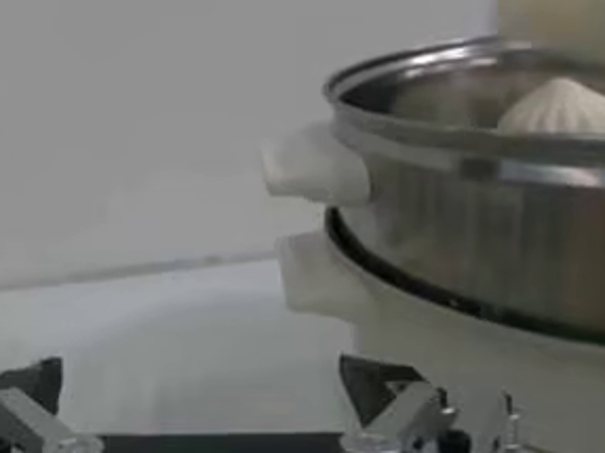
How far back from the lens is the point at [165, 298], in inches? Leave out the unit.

25.0

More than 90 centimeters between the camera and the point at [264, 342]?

No

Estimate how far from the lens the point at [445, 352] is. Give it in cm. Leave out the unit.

29.7

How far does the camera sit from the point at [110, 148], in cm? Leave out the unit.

65.2

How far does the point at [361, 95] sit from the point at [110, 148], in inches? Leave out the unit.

12.9

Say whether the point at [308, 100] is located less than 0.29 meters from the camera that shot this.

No

